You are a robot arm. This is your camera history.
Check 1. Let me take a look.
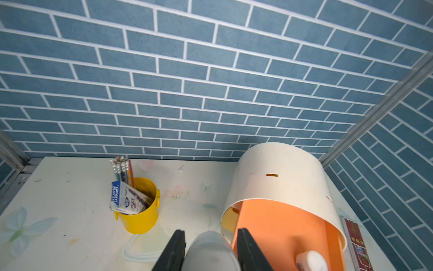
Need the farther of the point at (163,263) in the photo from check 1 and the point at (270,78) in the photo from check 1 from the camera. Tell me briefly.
the point at (270,78) in the photo from check 1
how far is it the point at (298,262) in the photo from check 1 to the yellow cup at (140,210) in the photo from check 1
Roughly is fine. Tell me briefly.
About 0.33 m.
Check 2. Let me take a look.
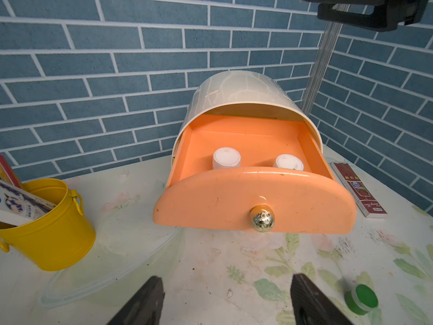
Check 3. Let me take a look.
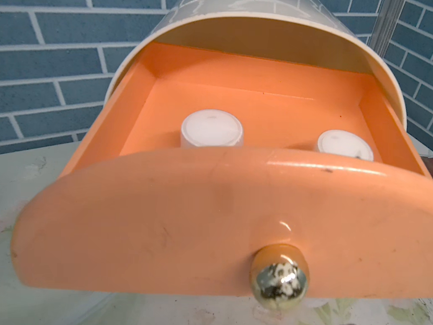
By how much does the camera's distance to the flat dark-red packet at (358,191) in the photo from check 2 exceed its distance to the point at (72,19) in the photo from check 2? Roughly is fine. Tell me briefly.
I'd say 0.11 m.
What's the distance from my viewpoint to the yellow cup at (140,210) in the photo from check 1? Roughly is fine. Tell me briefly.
I'd estimate 0.34 m.
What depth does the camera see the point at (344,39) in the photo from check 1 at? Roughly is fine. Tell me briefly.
It's about 0.40 m away.
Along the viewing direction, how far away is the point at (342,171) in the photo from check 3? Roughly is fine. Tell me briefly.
Maybe 0.08 m.
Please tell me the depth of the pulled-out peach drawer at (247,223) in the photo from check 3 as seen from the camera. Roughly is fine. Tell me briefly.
Approximately 0.10 m.
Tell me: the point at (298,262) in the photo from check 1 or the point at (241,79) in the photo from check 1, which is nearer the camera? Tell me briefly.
The closer one is the point at (298,262) in the photo from check 1.
